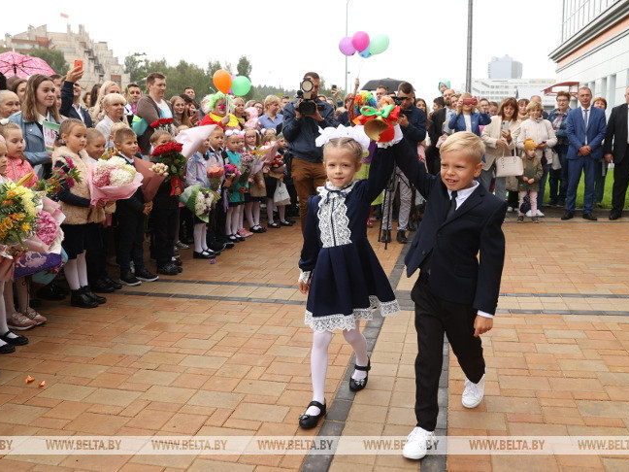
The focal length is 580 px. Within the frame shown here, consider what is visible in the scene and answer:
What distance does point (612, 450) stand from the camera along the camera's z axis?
3.11m

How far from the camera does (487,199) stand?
305 cm

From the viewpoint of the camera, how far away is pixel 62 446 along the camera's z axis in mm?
3381

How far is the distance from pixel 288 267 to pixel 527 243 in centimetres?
370

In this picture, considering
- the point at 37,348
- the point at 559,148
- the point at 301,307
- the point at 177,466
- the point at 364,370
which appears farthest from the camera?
the point at 559,148

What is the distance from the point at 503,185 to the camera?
32.6ft

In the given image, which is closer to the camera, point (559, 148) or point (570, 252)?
point (570, 252)

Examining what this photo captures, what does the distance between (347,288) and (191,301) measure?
2.96 metres

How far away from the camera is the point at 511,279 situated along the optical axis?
656 centimetres

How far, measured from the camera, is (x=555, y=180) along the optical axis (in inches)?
462

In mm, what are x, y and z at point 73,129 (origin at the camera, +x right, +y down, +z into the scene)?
(-2282, -1009, 5645)

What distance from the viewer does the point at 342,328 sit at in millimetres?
3473

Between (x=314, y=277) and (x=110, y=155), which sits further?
(x=110, y=155)

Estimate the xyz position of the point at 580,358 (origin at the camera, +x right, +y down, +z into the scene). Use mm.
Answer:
(2026, 934, 4298)

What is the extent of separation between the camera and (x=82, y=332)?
17.0 feet

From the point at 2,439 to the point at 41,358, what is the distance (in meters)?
1.23

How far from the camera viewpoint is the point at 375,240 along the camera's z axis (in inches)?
351

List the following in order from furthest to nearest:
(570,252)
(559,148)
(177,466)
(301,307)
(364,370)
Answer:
1. (559,148)
2. (570,252)
3. (301,307)
4. (364,370)
5. (177,466)

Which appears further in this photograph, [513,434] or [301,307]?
[301,307]

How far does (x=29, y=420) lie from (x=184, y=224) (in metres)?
5.55

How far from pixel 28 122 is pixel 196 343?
295cm

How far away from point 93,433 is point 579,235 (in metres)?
7.83

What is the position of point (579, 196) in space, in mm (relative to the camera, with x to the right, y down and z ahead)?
(5926, -878, 12618)
